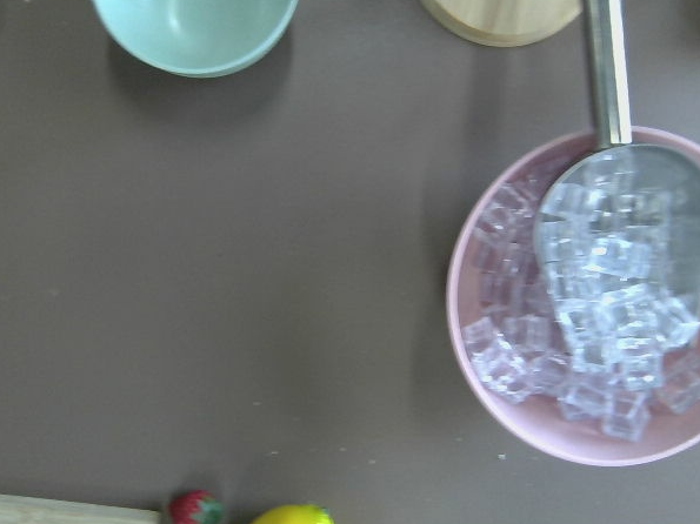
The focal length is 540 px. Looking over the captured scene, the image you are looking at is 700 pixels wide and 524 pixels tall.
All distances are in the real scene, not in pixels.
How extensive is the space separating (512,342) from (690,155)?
15.4 cm

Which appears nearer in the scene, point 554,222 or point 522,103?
point 554,222

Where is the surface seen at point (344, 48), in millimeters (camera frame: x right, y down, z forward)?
(-4, -160, 406)

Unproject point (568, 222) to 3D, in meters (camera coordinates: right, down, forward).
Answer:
(0.130, -0.023, 0.323)

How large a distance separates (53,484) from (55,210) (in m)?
0.202

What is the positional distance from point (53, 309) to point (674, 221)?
0.423 meters

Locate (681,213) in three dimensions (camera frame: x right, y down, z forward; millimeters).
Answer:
(196, -29, 321)

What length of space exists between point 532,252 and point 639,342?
0.084 meters

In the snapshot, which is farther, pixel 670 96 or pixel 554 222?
pixel 670 96

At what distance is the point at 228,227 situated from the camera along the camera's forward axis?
1.328 feet

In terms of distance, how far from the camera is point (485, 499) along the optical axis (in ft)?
1.359

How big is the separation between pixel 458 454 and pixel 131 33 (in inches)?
14.89

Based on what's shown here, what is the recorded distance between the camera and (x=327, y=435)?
40.9cm

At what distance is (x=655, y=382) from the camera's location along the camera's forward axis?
33.7cm

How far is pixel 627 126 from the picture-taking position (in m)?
0.294

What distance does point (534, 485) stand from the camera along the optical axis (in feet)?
1.363

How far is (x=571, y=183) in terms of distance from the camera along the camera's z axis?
31.7cm

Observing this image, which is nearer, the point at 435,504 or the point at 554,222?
the point at 554,222

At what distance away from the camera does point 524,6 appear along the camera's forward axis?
0.399m

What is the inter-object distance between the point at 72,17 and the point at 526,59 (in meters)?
0.341

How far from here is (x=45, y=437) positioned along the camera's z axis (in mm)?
402
